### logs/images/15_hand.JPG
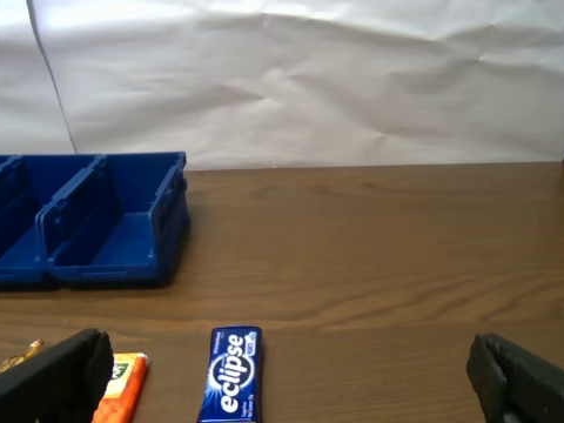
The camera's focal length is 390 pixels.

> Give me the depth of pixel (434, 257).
Its depth is about 0.412 m.
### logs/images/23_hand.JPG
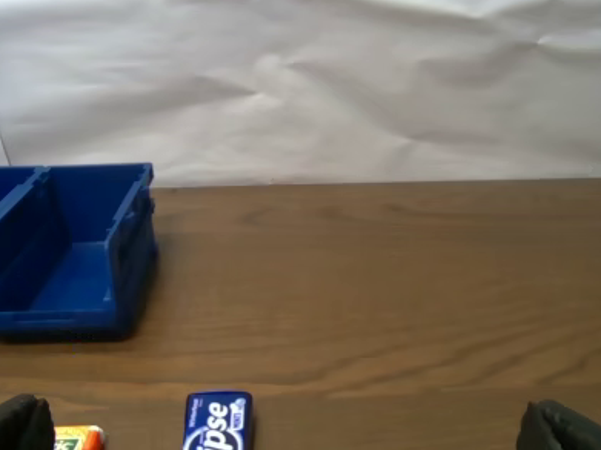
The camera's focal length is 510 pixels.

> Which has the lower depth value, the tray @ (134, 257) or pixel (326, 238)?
The tray @ (134, 257), I think.
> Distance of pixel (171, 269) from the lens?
About 0.453 m.
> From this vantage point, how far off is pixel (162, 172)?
Approximately 0.596 m.
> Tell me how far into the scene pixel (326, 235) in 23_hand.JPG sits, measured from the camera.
0.514 m or so.
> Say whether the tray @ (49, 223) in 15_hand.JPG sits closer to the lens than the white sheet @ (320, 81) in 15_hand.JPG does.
yes
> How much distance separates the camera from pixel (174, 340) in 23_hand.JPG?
I'd estimate 0.368 m.
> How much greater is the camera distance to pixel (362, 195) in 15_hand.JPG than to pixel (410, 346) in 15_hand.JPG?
Pixel (362, 195) in 15_hand.JPG is farther by 0.234 m.
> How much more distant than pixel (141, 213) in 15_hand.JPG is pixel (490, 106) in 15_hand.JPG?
Roughly 0.088 m.
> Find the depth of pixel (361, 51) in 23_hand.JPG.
About 0.545 m.
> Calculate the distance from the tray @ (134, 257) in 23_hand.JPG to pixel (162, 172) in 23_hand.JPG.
That's roughly 0.225 m.
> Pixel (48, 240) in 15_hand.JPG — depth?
Somewhere near 0.345 m.
